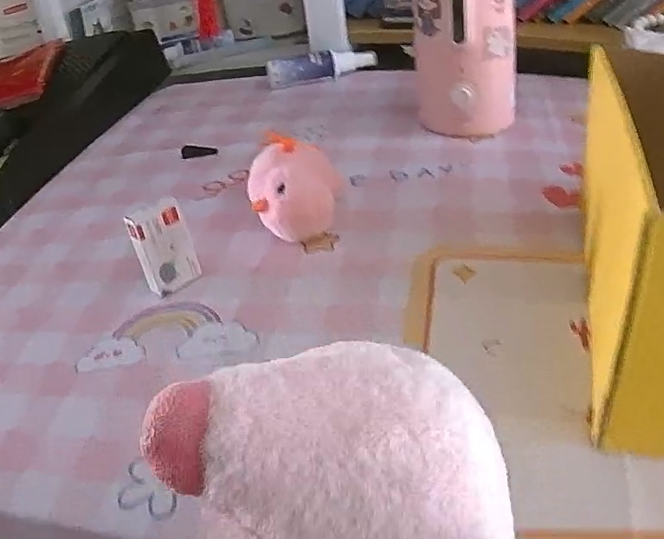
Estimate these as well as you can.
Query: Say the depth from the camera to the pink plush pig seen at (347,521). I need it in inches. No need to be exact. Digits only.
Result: 4
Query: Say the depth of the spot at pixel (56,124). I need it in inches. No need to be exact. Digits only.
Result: 24
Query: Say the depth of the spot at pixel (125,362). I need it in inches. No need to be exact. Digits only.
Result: 13
